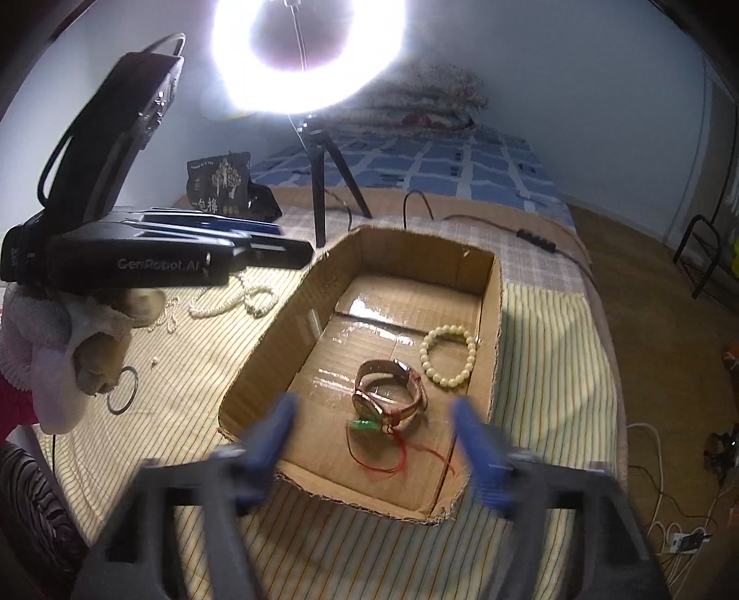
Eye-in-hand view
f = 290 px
### Compute the norm of the vector from the small pearl at (155, 361) to the black bag at (221, 184). Give it in centimetres.
It's about 34.0 cm.

### Which is the more distant of point (402, 496) and the black bag at (221, 184)?
I think the black bag at (221, 184).

### Tell me how far into the scene point (474, 434) sits, measured from the camera. Give it in centimetres.
Its depth is about 8.8 cm.

### Which is at less depth: the brown watch at (390, 392) or point (511, 99)?
the brown watch at (390, 392)

### Camera distance of the small pearl at (155, 361)? Give it in centimetres.
28.3 cm from the camera.

### Report the depth value at the tripod at (318, 184). Give it in centimetres.
It's roughly 38.4 cm from the lens.

### 57 cm — is point (490, 327) closer than that to the camera?
yes

### Camera-to-point (563, 160) range? Give it in centimetres.
Maybe 111.7 cm.

